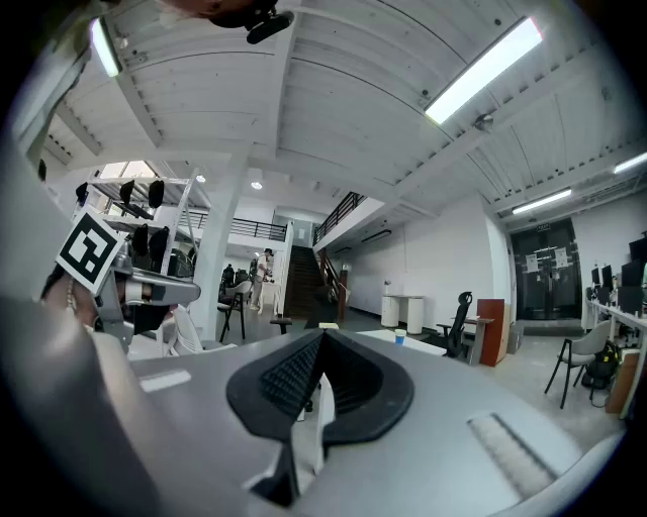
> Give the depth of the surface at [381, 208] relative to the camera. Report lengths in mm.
Approximately 2728mm.
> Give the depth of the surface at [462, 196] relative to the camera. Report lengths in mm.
Approximately 2223mm.
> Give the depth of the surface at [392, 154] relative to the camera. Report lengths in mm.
Approximately 1768mm.
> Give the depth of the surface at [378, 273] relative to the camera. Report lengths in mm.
Approximately 4478mm.
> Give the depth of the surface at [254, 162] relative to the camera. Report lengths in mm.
Approximately 1768mm.
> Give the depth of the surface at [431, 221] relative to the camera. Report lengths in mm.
Approximately 2954mm.
